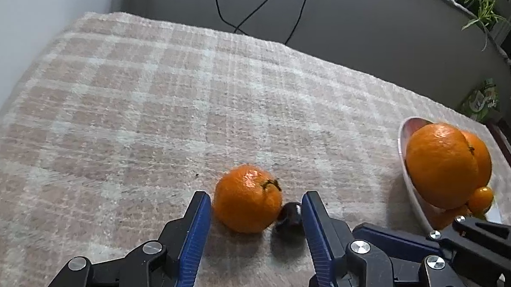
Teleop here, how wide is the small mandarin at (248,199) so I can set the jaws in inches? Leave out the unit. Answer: 1.4
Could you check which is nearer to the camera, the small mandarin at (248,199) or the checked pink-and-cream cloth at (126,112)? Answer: small mandarin
